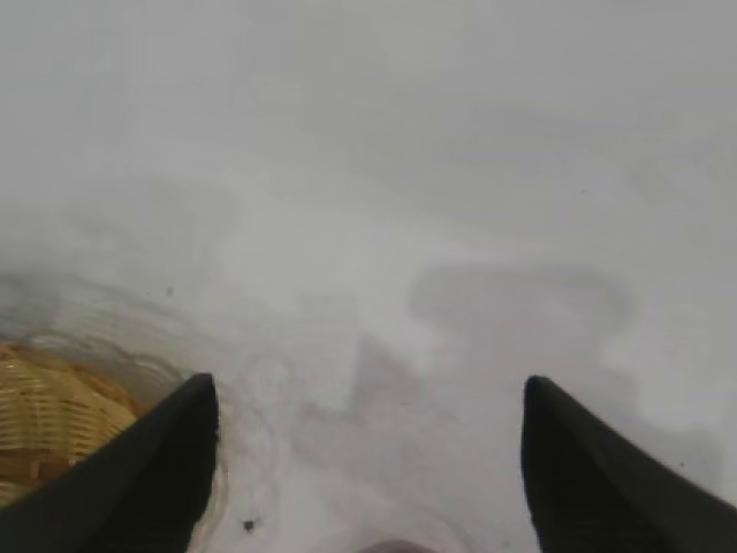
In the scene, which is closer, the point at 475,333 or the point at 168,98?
the point at 475,333

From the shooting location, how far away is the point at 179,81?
32.6 centimetres

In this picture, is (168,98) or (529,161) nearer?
(529,161)

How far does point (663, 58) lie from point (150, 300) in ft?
0.888

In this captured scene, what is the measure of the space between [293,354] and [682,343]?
17.0 cm

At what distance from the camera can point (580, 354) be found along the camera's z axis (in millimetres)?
252

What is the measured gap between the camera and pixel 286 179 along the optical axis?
0.983ft

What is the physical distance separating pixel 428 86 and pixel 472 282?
0.099 m

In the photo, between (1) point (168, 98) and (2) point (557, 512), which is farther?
(1) point (168, 98)

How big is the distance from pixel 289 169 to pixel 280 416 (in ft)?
0.399

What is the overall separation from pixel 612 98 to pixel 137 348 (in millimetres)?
258

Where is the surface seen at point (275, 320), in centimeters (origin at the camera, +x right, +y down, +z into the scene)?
(-4.7, 2.8, 28.8)

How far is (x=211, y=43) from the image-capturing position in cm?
32.5

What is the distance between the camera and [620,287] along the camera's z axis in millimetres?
252

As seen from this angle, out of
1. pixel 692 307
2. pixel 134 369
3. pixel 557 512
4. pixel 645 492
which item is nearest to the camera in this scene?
pixel 645 492

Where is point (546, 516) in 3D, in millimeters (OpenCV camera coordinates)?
(32, 46, 108)

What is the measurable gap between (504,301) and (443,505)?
9.2 centimetres

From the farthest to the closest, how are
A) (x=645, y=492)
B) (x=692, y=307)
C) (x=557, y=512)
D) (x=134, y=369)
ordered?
(x=134, y=369), (x=692, y=307), (x=557, y=512), (x=645, y=492)

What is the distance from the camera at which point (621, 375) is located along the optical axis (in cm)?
24.7

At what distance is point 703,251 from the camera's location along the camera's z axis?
247mm

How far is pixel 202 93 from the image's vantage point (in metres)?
0.321

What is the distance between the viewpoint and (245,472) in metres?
0.279

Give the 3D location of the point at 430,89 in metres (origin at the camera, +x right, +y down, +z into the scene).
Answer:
(0.028, -0.085, 0.289)
